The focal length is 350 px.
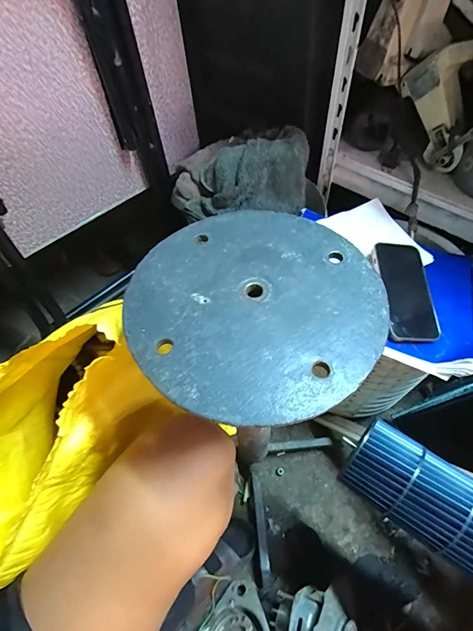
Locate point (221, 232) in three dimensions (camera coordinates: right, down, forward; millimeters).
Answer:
(-14, -77, 337)

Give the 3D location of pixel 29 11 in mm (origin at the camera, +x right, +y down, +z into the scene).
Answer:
(-271, -396, 499)

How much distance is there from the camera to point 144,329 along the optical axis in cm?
27.4

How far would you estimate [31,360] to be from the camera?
1.171 ft

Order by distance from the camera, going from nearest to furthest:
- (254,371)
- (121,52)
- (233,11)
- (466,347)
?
(254,371) < (466,347) < (121,52) < (233,11)

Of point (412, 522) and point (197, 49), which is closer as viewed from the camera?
point (412, 522)

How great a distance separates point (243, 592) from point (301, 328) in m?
0.580

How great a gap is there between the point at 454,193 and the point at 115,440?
0.655m

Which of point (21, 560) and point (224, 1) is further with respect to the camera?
point (224, 1)

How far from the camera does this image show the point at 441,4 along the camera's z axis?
0.587 meters

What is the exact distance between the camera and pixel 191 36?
68.0 cm

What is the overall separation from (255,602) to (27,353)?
0.566 m

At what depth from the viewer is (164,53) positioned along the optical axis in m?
0.658

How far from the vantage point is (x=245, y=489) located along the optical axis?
2.270ft

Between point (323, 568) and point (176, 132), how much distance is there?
91.6 cm

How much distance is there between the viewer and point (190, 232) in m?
0.338

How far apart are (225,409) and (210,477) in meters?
0.143

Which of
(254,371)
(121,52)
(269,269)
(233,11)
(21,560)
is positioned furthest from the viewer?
(233,11)

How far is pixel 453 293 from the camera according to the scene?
526 millimetres

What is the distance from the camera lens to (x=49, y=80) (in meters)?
0.546

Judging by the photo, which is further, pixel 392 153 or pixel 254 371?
pixel 392 153

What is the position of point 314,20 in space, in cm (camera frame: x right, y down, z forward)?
(11.4, -41.9, 52.4)

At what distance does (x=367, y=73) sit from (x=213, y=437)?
0.648 m
